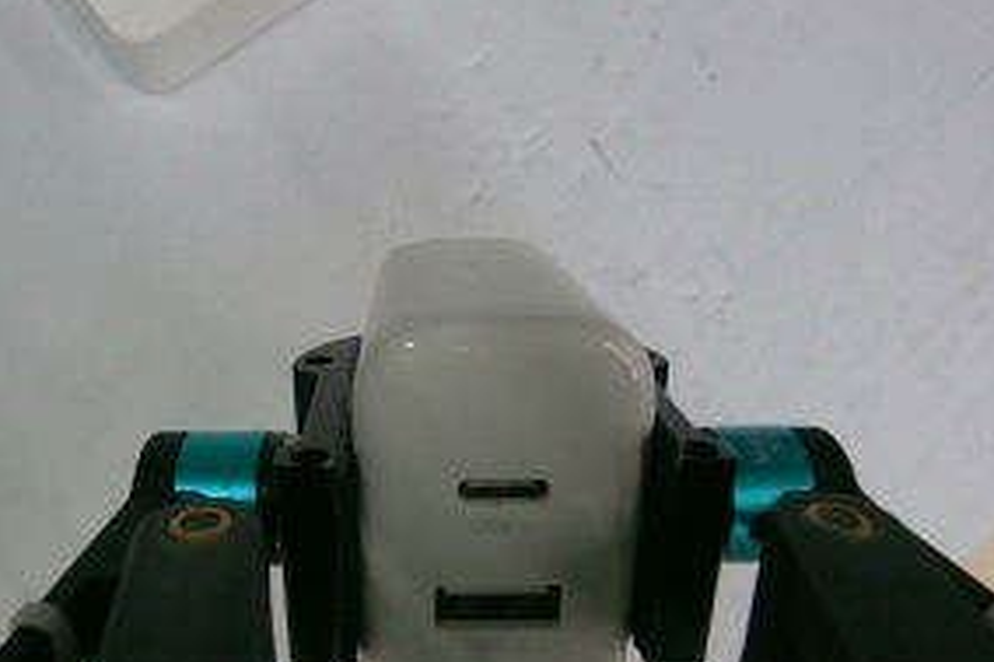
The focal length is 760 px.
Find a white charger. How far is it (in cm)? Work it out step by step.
Position in the image: (505, 387)
Edge pixels: (362, 492), (638, 492)
Size in pixels = 638 - 362 = 276 px
Physical size ~ 3.2 cm
Depth = focal length * physical size / size in pixels = 760 * 3.2 / 276 = 8.8 cm
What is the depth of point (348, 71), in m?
0.232
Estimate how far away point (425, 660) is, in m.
0.094
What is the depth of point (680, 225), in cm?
24.4
